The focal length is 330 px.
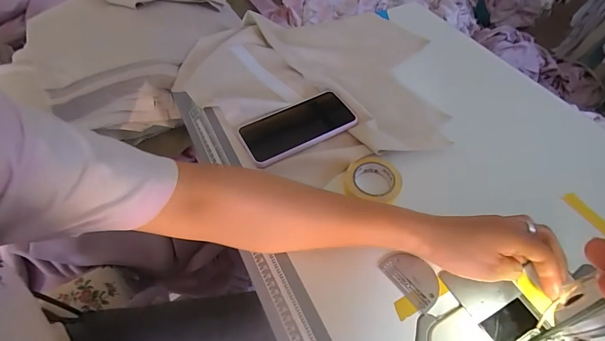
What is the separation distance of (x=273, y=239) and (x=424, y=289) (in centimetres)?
16.5

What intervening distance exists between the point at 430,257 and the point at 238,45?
0.464 metres

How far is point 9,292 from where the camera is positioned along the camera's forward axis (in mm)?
235

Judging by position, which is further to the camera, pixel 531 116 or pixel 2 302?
pixel 531 116

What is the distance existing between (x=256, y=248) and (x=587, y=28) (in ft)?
7.259

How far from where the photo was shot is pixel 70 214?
10.77 inches

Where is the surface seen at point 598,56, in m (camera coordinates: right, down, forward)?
(1.402, -0.541, 1.541)

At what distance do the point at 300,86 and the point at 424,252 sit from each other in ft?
1.049

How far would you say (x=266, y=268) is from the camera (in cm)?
36.9

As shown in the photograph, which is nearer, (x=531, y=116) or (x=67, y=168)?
(x=67, y=168)

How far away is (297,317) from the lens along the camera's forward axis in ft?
1.097

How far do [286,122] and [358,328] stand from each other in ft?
1.021

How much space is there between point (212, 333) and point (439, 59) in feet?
1.847

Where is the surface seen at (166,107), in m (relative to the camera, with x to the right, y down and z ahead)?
(-0.239, -0.111, 0.580)

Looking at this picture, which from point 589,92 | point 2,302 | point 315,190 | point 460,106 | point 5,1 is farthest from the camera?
point 589,92

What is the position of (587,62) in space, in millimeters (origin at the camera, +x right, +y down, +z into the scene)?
(1381, -521, 1577)

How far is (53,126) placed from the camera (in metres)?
0.259

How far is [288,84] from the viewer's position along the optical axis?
1.737ft

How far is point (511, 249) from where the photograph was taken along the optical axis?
11.79 inches

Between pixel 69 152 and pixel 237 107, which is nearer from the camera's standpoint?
pixel 69 152

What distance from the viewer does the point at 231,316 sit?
411 mm

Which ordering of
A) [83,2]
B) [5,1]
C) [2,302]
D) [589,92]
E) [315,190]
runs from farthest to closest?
[589,92]
[5,1]
[83,2]
[315,190]
[2,302]

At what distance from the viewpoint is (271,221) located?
0.340m
